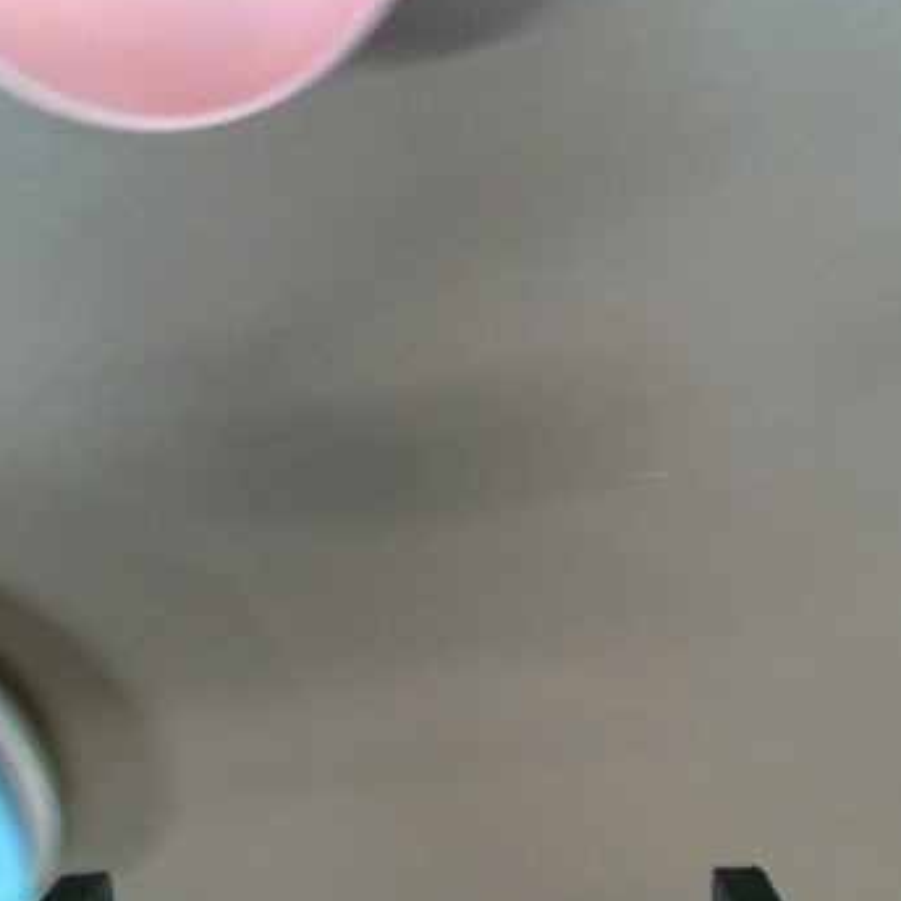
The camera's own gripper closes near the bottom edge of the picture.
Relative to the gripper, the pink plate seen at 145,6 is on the left.
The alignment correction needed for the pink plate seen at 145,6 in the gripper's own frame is 7.2 centimeters left and 17.4 centimeters up.
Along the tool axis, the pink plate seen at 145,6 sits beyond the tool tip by 10.6 centimeters.
